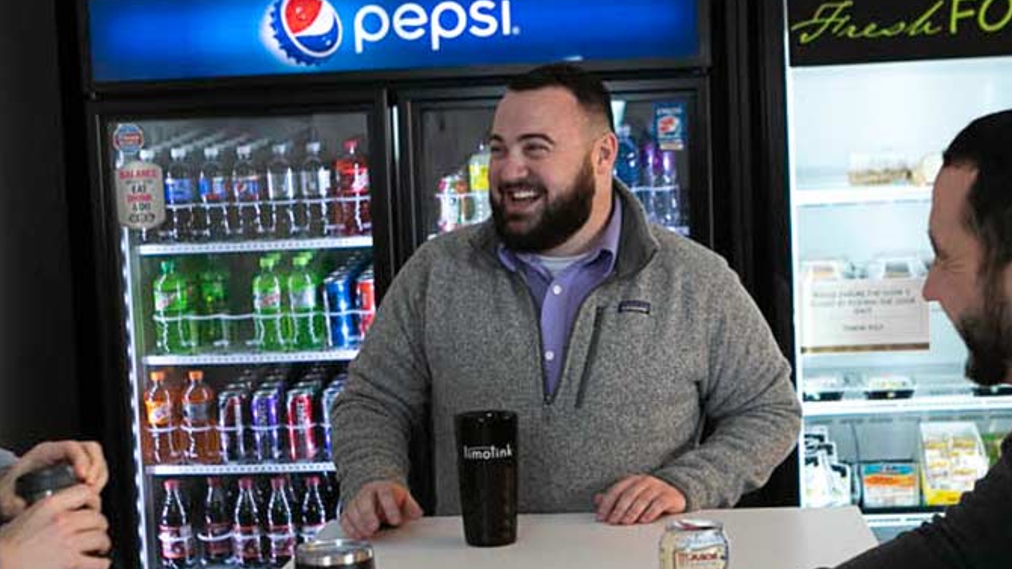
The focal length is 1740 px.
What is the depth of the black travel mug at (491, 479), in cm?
254.3
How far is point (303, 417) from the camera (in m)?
4.449
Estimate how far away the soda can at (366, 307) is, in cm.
444.1
